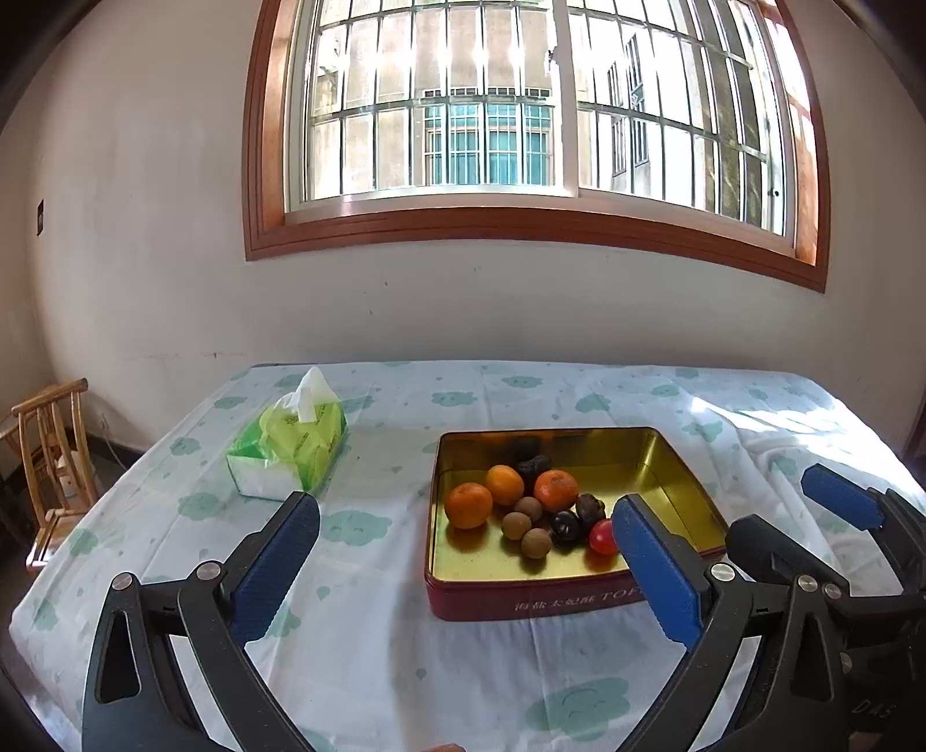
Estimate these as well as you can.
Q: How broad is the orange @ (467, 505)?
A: ~0.040 m
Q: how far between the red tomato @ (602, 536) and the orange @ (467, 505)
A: ~0.115 m
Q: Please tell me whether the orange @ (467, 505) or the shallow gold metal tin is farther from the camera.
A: The shallow gold metal tin
